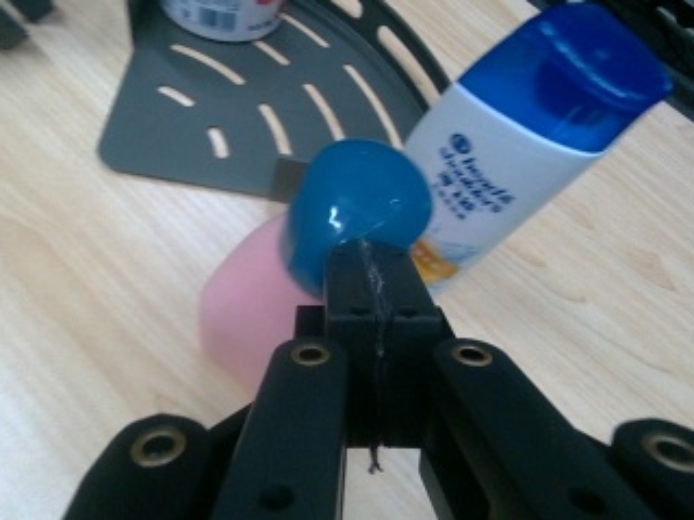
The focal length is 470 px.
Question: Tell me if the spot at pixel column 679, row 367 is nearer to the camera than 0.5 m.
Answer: yep

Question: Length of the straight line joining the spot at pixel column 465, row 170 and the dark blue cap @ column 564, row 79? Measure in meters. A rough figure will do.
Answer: 0.05 m

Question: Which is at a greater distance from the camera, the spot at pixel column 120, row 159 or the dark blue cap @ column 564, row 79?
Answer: the spot at pixel column 120, row 159

